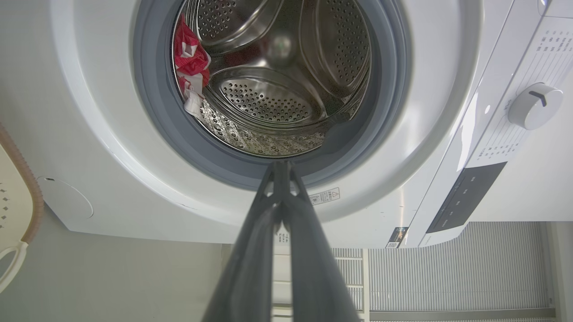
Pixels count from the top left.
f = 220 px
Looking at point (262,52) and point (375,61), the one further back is point (262,52).
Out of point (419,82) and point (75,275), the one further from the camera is point (75,275).
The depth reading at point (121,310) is 25.6 in.
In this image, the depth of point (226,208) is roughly 16.2 in.
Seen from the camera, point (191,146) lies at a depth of 13.5 in.
